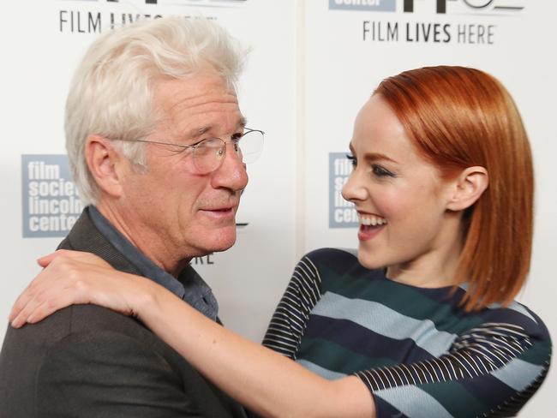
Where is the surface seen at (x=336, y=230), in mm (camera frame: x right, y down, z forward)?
(152, 57, 1998)

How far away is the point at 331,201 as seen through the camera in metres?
1.99

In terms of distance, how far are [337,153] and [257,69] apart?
298 millimetres

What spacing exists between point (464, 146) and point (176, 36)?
50 centimetres

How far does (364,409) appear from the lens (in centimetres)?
114

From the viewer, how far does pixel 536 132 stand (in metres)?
2.11

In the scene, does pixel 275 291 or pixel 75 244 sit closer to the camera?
pixel 75 244

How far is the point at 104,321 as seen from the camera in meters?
0.97

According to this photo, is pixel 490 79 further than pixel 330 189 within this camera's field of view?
No

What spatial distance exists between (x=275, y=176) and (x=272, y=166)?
25 mm

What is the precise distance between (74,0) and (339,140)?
2.43 feet

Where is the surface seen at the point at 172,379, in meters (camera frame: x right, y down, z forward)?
(-0.14, 0.23, 1.03)

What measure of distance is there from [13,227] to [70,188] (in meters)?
0.16

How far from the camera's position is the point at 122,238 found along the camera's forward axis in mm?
1200

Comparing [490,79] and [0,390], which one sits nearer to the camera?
[0,390]

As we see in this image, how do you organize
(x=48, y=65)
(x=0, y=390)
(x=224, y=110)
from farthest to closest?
(x=48, y=65) > (x=224, y=110) > (x=0, y=390)

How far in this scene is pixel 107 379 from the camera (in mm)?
947

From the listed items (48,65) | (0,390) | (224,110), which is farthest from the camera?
(48,65)

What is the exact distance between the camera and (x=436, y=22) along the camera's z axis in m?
2.04

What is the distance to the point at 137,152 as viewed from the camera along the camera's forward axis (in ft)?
3.96

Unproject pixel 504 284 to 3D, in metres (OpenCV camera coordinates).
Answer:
(0.39, 0.13, 1.30)

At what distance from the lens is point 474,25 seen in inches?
81.3

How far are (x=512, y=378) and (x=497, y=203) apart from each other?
0.29 metres
